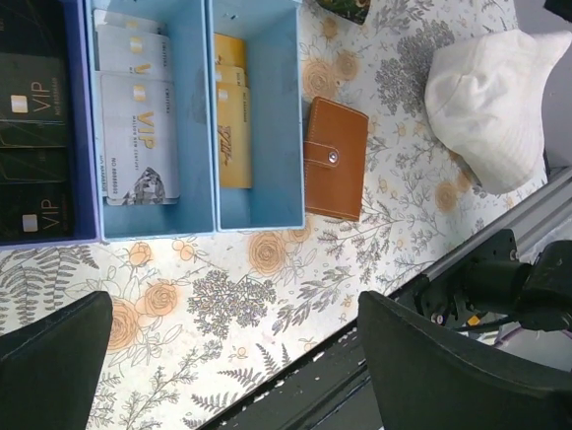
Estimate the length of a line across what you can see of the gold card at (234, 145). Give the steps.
Actual size ≈ 8.4 cm
Edge pixels: (232, 84), (236, 187)
Size in pixels = √((236 - 232)² + (187 - 84)²) = 103 px
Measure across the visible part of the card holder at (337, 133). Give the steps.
Actual size ≈ 10.4 cm
Edge pixels: (329, 215), (339, 103)
Size in pixels = √((339 - 329)² + (215 - 103)²) = 112 px
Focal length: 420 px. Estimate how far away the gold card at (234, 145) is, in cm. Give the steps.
Distance from the camera = focal length × actual size / size in pixels = 420 × 8.4 / 103 = 34.3 cm
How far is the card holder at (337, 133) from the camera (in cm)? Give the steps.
Distance from the camera = focal length × actual size / size in pixels = 420 × 10.4 / 112 = 39.0 cm
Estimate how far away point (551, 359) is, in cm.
62.9
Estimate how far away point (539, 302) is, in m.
0.419
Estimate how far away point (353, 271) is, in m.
0.435
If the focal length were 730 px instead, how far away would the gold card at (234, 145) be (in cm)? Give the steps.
Distance from the camera = focal length × actual size / size in pixels = 730 × 8.4 / 103 = 59.5 cm
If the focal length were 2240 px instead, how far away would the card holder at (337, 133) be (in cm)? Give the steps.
Distance from the camera = focal length × actual size / size in pixels = 2240 × 10.4 / 112 = 208.0 cm
